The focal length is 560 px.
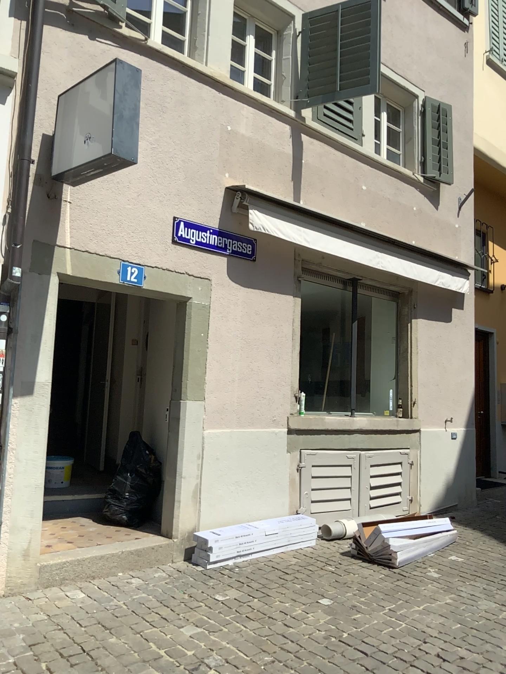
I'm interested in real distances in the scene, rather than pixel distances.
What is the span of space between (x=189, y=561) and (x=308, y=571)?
916mm

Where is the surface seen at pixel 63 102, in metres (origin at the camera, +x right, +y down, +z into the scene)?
(-1.25, -1.52, 3.68)

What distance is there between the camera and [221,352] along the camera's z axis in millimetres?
4824

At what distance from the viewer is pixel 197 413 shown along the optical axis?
461 centimetres

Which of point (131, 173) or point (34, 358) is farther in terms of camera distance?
point (131, 173)

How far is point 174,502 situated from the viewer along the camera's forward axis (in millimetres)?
4609

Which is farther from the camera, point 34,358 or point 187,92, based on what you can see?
point 187,92

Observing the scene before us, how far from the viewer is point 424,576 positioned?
4324mm

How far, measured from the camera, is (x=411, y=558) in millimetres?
4672

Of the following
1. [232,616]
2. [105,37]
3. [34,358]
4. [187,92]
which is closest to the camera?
[232,616]

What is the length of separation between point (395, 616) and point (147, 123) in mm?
3941

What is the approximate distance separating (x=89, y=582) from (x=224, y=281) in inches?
99.9

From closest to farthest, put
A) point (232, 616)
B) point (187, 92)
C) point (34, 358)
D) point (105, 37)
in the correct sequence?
point (232, 616)
point (34, 358)
point (105, 37)
point (187, 92)

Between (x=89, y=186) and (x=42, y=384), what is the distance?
4.73 ft

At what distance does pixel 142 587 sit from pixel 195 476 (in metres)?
1.01

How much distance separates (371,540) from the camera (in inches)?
181

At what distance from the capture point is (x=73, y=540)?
4.16 m

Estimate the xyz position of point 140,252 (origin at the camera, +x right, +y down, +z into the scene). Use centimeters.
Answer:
(-88, -63, 432)

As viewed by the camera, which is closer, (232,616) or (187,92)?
(232,616)

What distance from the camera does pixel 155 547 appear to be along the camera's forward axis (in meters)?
4.39

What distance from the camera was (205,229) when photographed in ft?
15.5

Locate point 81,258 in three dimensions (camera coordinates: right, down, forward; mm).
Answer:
(-1235, -553, 4023)

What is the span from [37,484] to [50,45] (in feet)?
9.89
